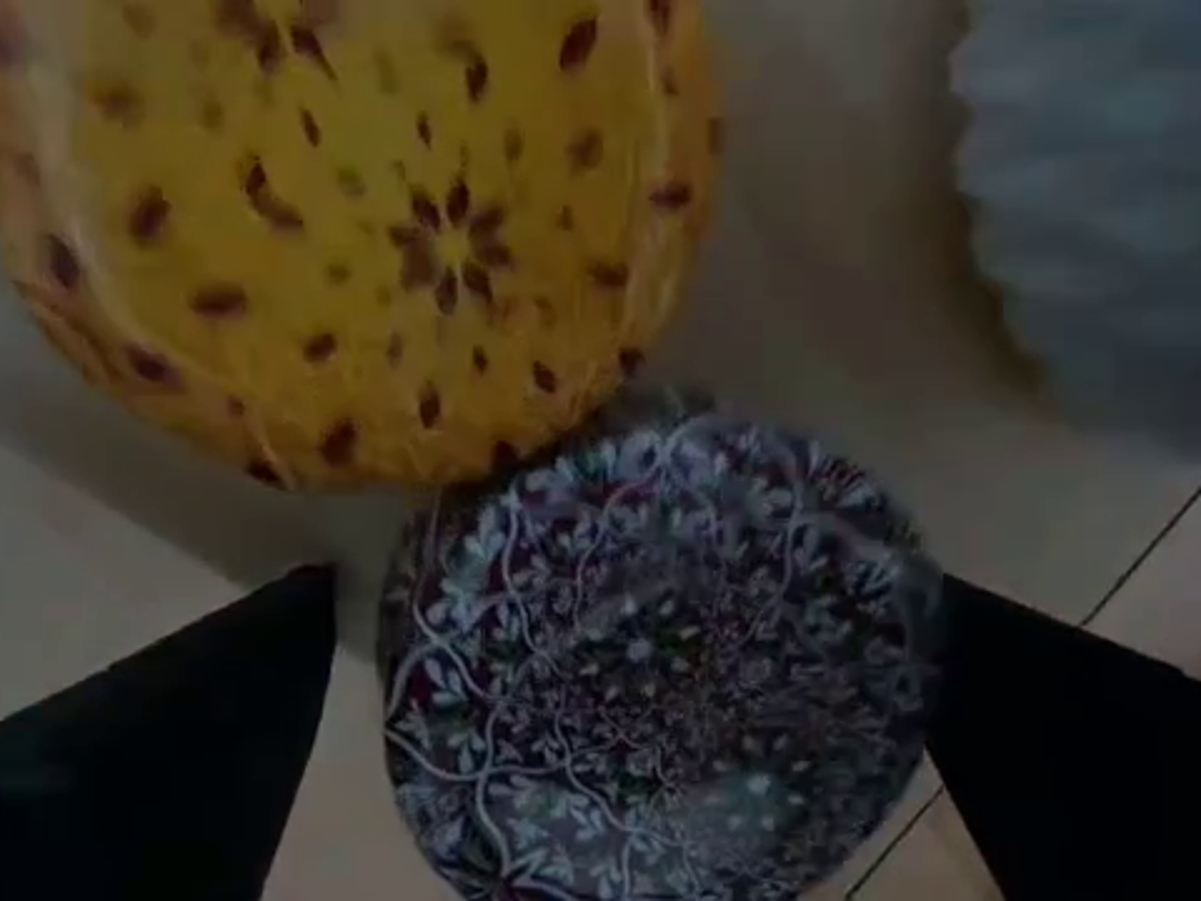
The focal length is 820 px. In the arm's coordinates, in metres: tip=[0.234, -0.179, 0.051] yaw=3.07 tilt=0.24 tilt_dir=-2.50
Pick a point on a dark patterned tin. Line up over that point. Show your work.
Dark patterned tin: at (649, 654)
Going straight down, the gripper lands at: (610, 594)
Offset right in the image ≈ -0.004 m
Offset up in the image ≈ 0.004 m
Image right, in the arm's axes = (cos(yaw), sin(yaw)) = (cos(3.07), sin(3.07)) = (-0.997, 0.072)
Image up, in the arm's axes = (-sin(yaw), cos(yaw)) = (-0.072, -0.997)
Move = offset right × image right + offset up × image up = -0.004 × (-0.997, 0.072) + 0.004 × (-0.072, -0.997) = (0.004, -0.004) m
New position = tip + move = (0.234, -0.179) + (0.004, -0.004) = (0.238, -0.183) m
Length of the move = √(0.004² + (-0.004)²) = 0.006 m
Lined up to begin with (within 0.02 m)? 0.006 < 0.02, so yes
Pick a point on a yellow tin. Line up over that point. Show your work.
Yellow tin: at (324, 213)
Going straight down, the gripper lands at: (610, 594)
Offset right in the image ≈ -0.034 m
Offset up in the image ≈ 0.046 m
Image right, in the arm's axes = (cos(yaw), sin(yaw)) = (cos(3.07), sin(3.07)) = (-0.997, 0.072)
Image up, in the arm's axes = (-sin(yaw), cos(yaw)) = (-0.072, -0.997)
Move = offset right × image right + offset up × image up = -0.034 × (-0.997, 0.072) + 0.046 × (-0.072, -0.997) = (0.031, -0.048) m
New position = tip + move = (0.234, -0.179) + (0.031, -0.048) = (0.265, -0.227) m
Length of the move = √(0.031² + (-0.048)²) = 0.057 m
Lined up to begin with (within 0.02 m)? 0.057 ≥ 0.02, so no
